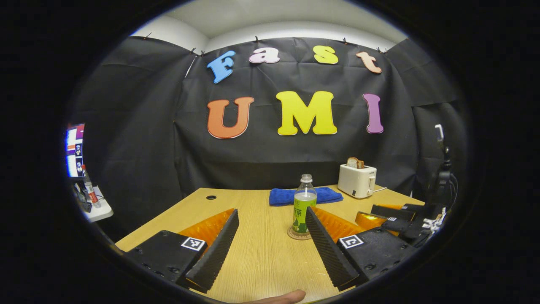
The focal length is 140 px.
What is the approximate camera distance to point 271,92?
712 millimetres

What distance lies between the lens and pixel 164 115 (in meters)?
0.642

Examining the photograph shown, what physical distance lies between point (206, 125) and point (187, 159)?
0.280 metres

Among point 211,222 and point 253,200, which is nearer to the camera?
point 211,222

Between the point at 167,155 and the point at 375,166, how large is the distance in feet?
4.320

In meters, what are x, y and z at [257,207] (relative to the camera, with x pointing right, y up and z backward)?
(-0.049, -0.241, -0.509)

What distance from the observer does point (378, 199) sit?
43.8cm

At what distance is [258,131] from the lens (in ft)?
2.361

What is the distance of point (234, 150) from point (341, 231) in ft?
2.300

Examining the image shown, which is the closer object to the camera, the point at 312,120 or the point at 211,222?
the point at 211,222

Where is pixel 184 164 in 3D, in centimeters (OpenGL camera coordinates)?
(-55.2, -7.2, -74.9)

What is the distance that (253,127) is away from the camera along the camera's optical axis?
0.722m

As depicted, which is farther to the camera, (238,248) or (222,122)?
(222,122)

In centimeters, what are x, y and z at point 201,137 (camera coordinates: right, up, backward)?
(-41.2, 12.1, -73.6)

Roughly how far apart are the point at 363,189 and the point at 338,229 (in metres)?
0.533

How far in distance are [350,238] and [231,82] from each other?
0.961m

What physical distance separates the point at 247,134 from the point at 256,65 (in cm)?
56.2

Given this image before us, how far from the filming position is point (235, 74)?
0.737m

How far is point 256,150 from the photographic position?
28.40 inches

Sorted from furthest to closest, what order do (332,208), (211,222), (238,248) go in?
(332,208)
(238,248)
(211,222)

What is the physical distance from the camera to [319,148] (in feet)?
2.282

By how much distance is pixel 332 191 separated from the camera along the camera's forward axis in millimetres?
555

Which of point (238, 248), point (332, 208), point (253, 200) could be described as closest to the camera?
point (238, 248)
